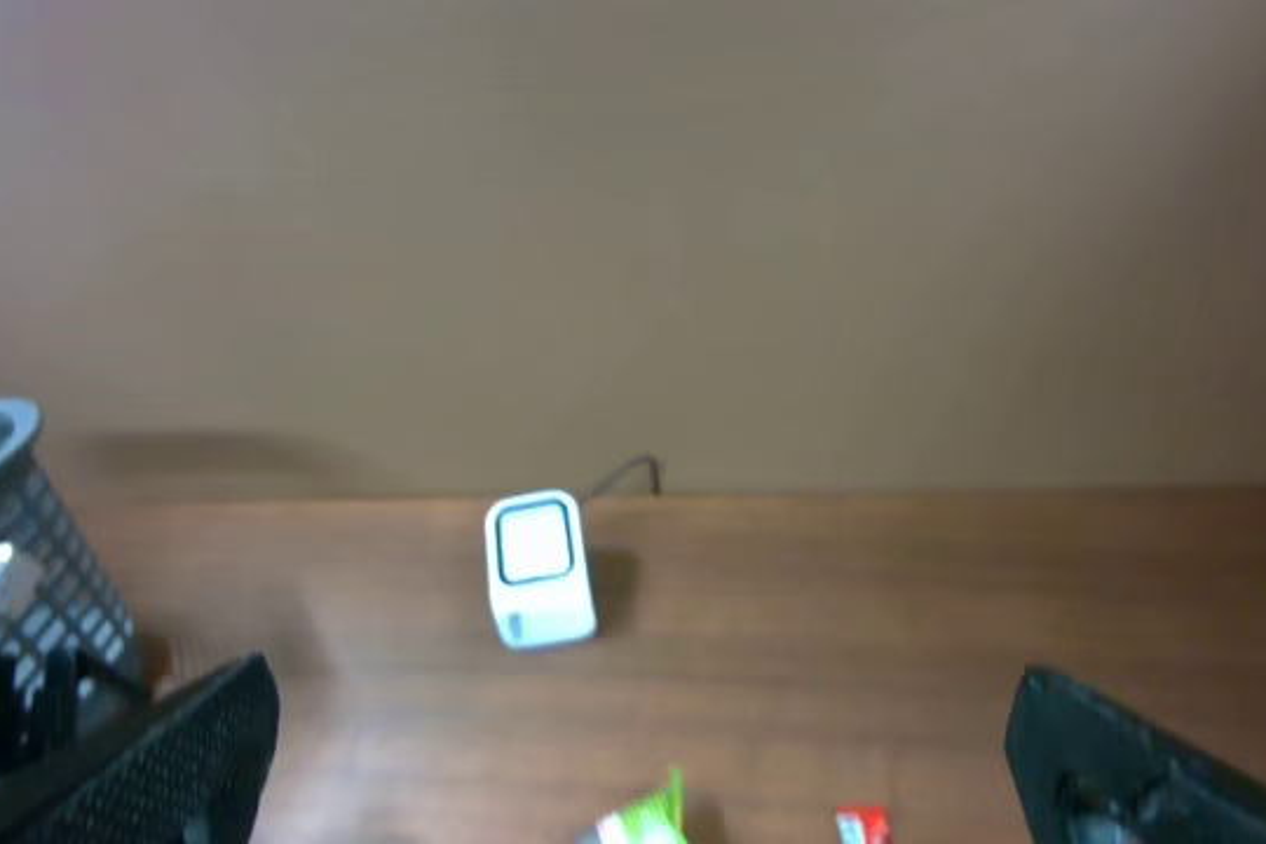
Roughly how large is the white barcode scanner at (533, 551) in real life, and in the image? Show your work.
Real span: about 14.3 cm
Opposite edges: (525, 495), (548, 646)
Span in pixels = sqrt((548 - 525)^2 + (646 - 495)^2) = 153 px
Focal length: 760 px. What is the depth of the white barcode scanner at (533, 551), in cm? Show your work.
Distance = focal length * real span / span in pixels = 760 * 14.3 / 153 = 71.0 cm
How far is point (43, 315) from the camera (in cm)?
79.0
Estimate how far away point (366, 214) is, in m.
0.67
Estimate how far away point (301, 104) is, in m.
0.61
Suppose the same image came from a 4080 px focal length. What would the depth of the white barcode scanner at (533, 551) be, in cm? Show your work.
Distance = focal length * real span / span in pixels = 4080 * 14.3 / 153 = 381.3 cm
